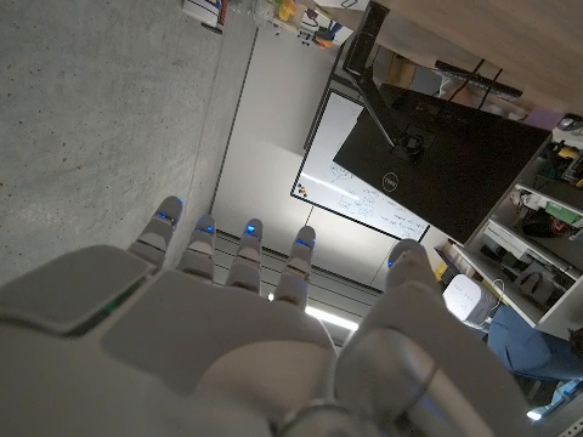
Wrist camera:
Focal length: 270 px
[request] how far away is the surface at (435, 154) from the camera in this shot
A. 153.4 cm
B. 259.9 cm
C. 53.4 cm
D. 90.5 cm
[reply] D. 90.5 cm
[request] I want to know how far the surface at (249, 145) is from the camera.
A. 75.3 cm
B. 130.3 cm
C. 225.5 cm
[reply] C. 225.5 cm
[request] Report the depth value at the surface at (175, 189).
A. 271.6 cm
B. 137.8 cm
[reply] B. 137.8 cm
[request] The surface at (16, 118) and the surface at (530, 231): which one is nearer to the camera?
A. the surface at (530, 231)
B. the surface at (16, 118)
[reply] B. the surface at (16, 118)
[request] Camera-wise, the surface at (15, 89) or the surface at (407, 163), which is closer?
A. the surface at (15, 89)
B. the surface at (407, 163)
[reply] A. the surface at (15, 89)
